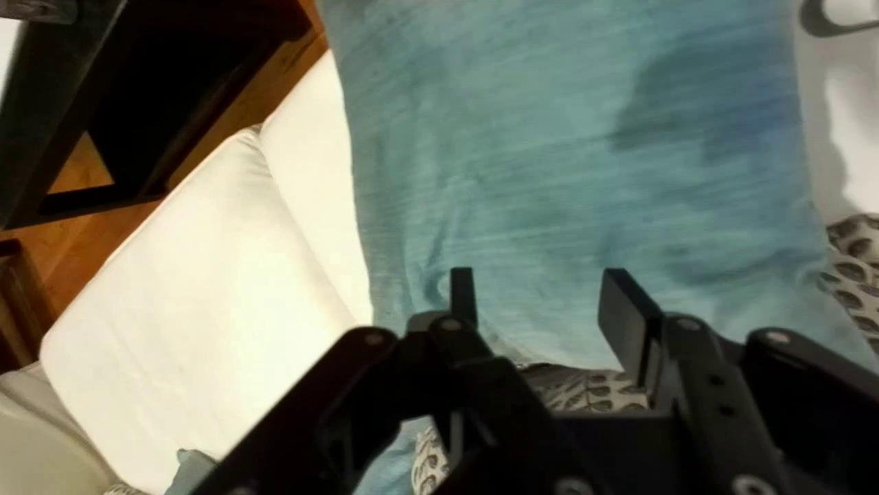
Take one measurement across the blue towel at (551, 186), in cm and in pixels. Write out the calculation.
Real size ~ 29.6 cm
Edges: (354, 186), (810, 186)
Size in the image = 810 - 354 = 456 px
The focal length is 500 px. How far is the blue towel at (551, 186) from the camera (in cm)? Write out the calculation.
Distance from the camera = focal length * real size / size in the image = 500 * 29.6 / 456 = 32.5 cm
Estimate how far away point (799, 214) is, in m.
0.28
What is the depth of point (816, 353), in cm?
11.3
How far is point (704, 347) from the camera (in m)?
0.12
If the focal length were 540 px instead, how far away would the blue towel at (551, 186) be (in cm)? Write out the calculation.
Distance from the camera = focal length * real size / size in the image = 540 * 29.6 / 456 = 35.1 cm
